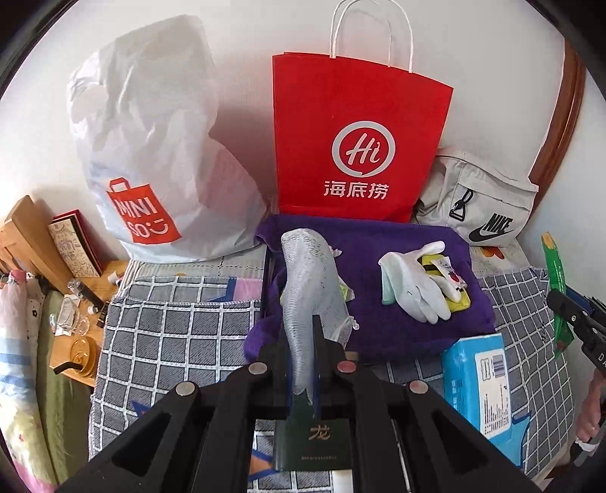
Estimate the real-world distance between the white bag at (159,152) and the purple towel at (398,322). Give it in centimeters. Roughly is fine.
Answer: Approx. 35cm
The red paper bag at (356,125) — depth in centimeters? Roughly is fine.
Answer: Approx. 24cm
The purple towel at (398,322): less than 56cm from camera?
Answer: Yep
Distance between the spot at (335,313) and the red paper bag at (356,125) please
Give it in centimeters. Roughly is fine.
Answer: Approx. 23cm
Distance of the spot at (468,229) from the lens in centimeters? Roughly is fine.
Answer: Approx. 36cm
